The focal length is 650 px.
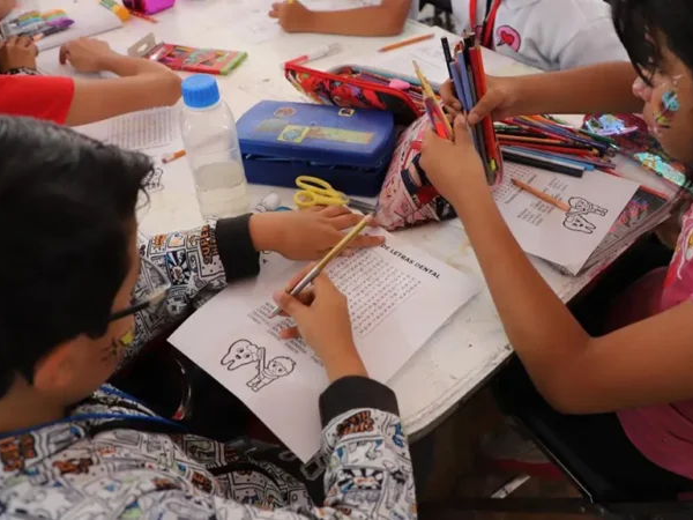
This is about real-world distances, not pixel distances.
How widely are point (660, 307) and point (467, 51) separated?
17.5 inches

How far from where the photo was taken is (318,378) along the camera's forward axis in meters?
0.75

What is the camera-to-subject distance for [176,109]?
49.4 inches

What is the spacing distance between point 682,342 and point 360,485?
36 cm

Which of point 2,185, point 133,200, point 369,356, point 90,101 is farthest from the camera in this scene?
point 90,101

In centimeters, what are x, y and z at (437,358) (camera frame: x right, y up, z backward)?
(11, -12, -77)

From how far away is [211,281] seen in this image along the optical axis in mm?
875

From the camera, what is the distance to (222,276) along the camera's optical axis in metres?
0.87

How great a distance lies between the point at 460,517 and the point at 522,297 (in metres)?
0.80

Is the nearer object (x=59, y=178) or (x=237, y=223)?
(x=59, y=178)

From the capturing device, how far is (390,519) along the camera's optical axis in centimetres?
65

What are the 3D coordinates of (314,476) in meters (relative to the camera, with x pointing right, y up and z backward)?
(-0.04, -0.28, -0.83)

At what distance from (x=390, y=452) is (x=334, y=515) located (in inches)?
3.4

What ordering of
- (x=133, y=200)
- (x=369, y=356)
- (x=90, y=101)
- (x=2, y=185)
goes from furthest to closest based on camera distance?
(x=90, y=101), (x=369, y=356), (x=133, y=200), (x=2, y=185)

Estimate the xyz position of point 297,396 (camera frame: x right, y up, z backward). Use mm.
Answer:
(-54, -153, -734)

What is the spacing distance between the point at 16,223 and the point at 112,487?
0.23 m

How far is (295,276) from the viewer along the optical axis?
0.85 m

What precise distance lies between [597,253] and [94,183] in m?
0.64

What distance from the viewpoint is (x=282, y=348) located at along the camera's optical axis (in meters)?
0.78

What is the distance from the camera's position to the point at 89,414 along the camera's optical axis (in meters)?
0.67

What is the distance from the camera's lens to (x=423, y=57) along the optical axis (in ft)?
4.30

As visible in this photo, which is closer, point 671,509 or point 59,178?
point 59,178

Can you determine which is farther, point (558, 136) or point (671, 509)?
point (558, 136)
